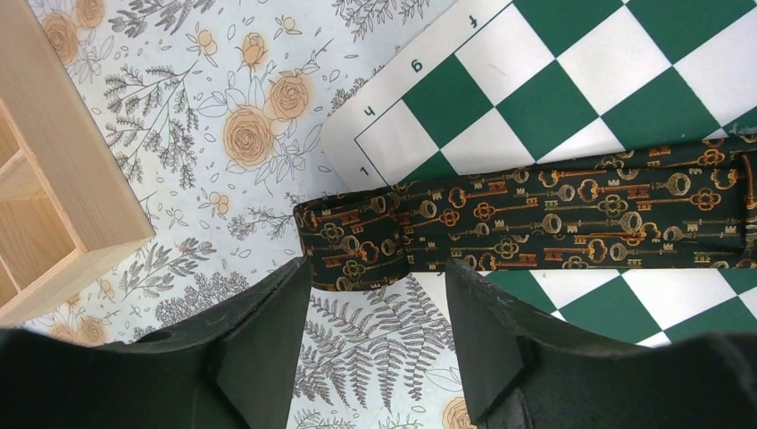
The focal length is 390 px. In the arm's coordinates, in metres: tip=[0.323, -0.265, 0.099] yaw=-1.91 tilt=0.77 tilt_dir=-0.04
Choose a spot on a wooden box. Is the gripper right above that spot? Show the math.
Wooden box: at (74, 225)
Where the gripper would land: (412, 233)
Error right in the picture ≈ -0.214 m
Error up in the picture ≈ -0.001 m
Picture right, in the arm's axes = (cos(yaw), sin(yaw)) = (cos(-1.91), sin(-1.91)) = (-0.333, -0.943)
Picture up, in the arm's axes = (-sin(yaw), cos(yaw)) = (0.943, -0.333)
Move = error right * picture right + error up * picture up = -0.214 * (-0.333, -0.943) + (-0.001) * (0.943, -0.333) = (0.070, 0.202) m
Goal = tip + move = (0.323, -0.265) + (0.070, 0.202) = (0.393, -0.063) m
Length of the move = sqrt(0.070^2 + 0.202^2) = 0.214 m
Lined up (within 0.02 m)? 0.214 >= 0.02, so no
